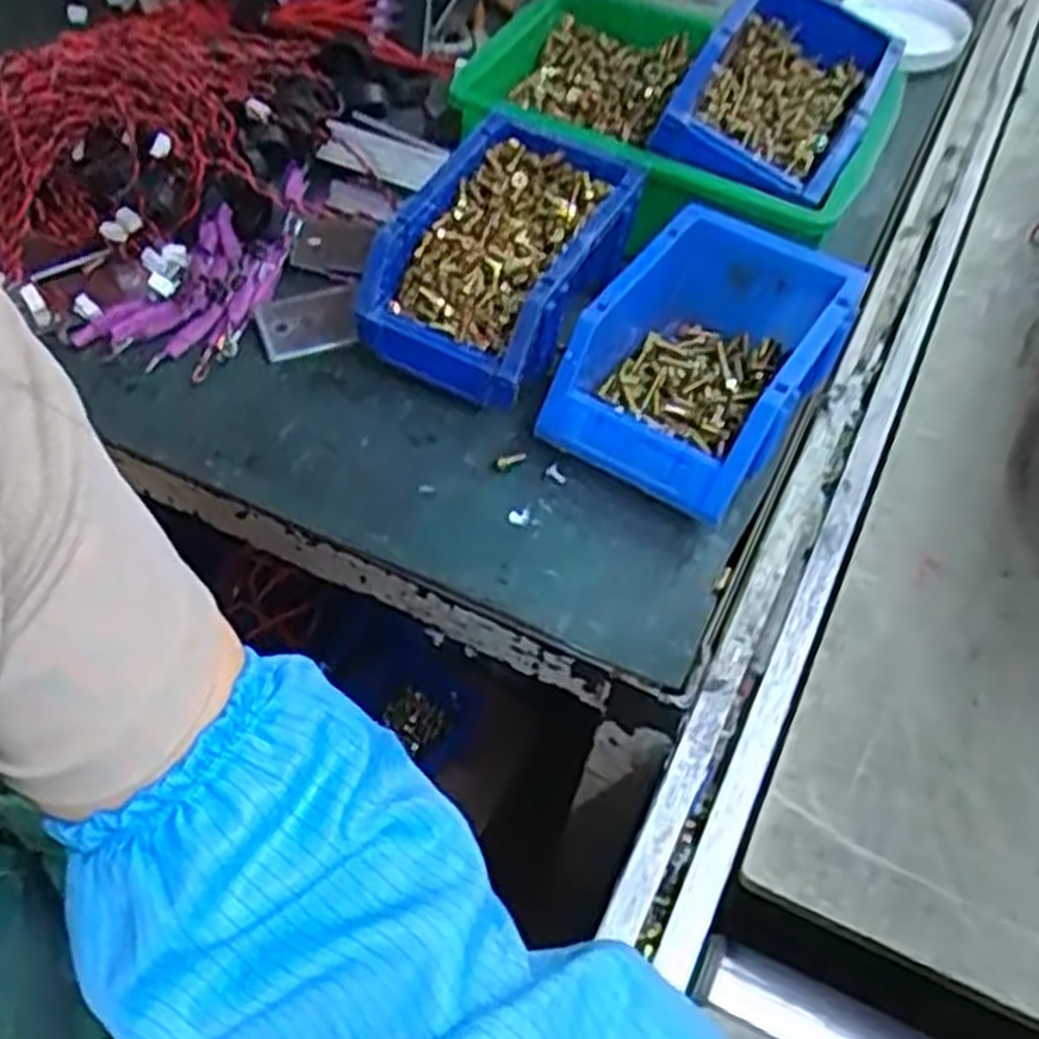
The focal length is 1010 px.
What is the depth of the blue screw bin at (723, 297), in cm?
54.0
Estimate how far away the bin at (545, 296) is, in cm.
58.5
